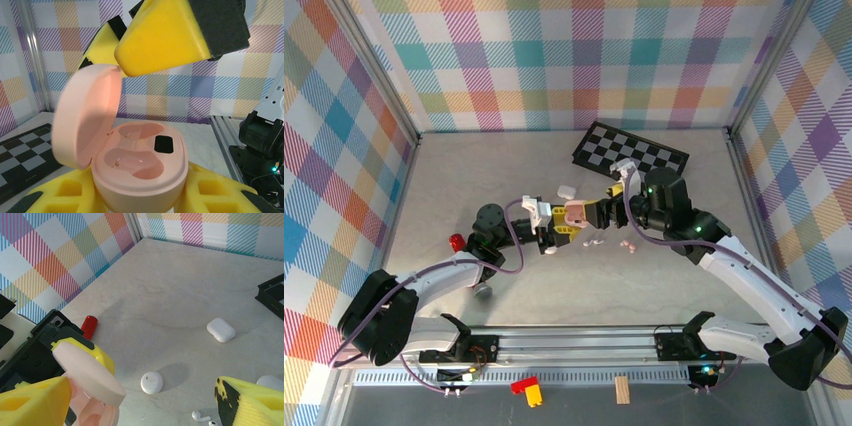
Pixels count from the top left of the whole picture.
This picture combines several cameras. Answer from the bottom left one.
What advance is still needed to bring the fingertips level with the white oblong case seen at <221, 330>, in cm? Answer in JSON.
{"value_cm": 27.5}
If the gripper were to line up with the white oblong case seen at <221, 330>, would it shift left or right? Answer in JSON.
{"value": "right"}
